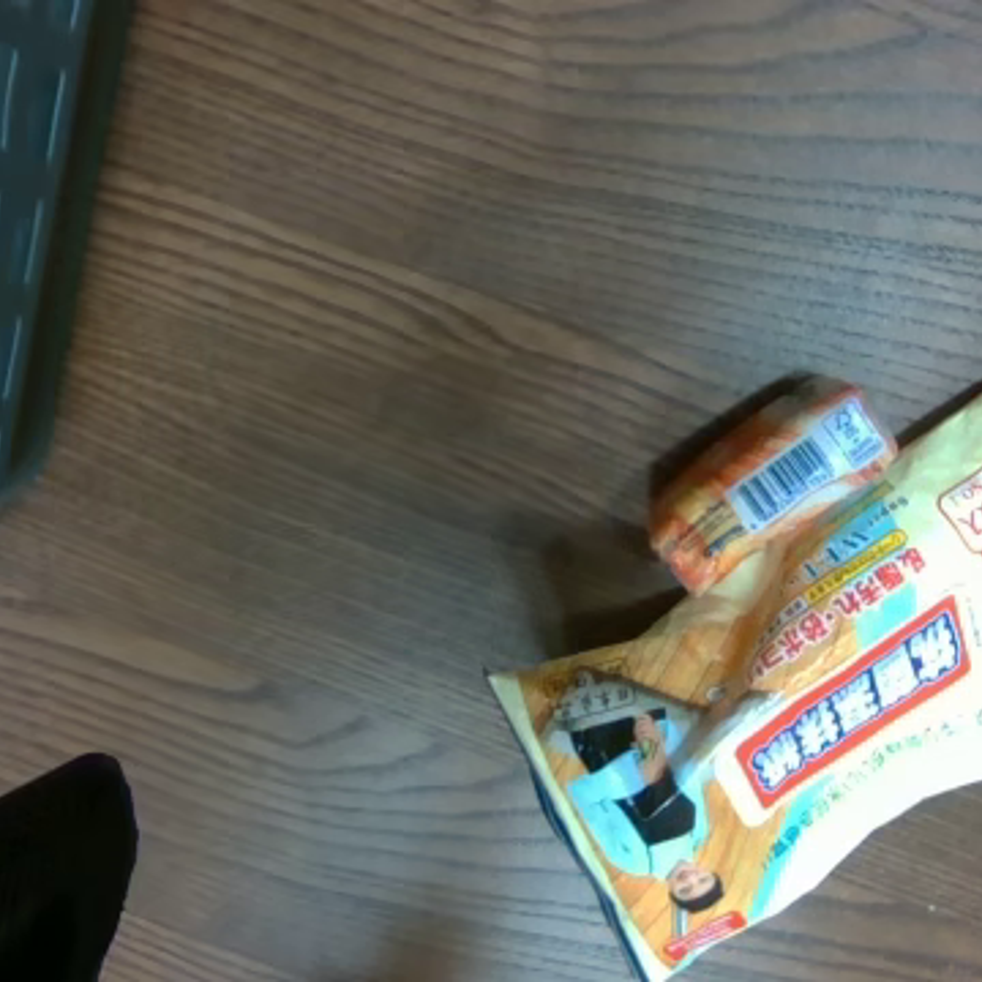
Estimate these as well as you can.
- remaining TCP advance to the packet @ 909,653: 16 cm
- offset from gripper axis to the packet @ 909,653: 10 cm to the right, 10 cm down
